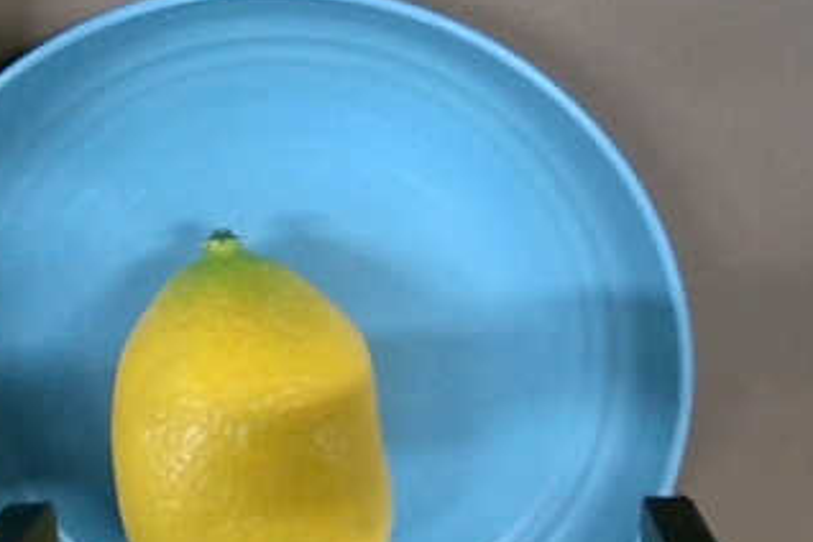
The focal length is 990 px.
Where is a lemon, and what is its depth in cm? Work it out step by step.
Pixel: (251, 446)
Endpoints: (114, 456), (379, 415)
Apparent size = √((379 − 114)² + (456 − 415)²) = 268 px
Physical size ≈ 5.6 cm
Distance from the camera = focal length × physical size / apparent size = 990 × 5.6 / 268 = 20.7 cm
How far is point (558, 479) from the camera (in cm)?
25.1
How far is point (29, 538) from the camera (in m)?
0.14
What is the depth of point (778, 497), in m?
0.27
